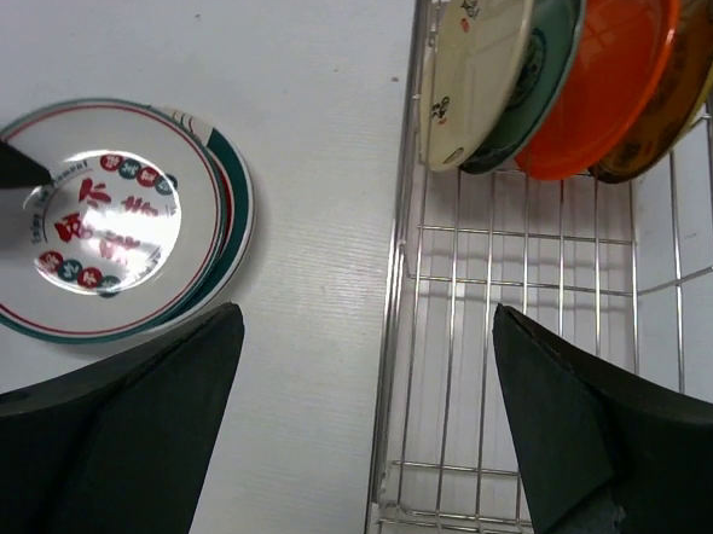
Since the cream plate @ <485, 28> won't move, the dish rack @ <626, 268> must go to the left in the image to meet it.
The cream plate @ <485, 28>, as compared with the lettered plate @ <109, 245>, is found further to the right in the image.
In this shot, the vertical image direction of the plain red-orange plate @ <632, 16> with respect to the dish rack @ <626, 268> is up.
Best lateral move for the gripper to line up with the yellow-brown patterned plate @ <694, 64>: right.
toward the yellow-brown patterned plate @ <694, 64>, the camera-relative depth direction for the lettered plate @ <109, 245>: closer
